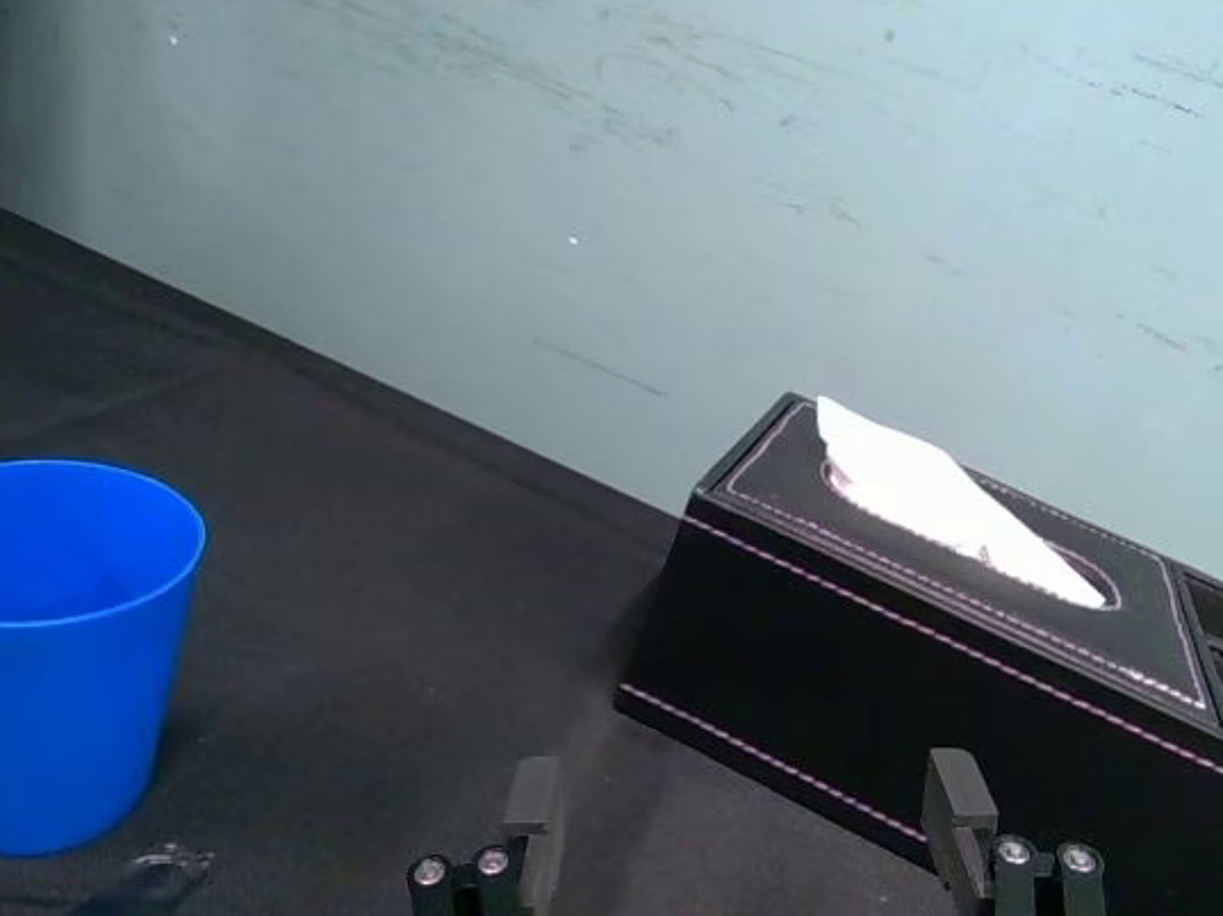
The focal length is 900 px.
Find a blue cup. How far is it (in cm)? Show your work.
Position in the image: (74, 557)
Edge pixels: (77, 463), (77, 844)
Size in the image = 844 - 463 = 381 px
Actual size ~ 9.4 cm
Distance from the camera = focal length * actual size / size in the image = 900 * 9.4 / 381 = 22.2 cm
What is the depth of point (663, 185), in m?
0.66
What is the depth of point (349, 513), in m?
0.38
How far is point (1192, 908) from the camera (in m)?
0.28
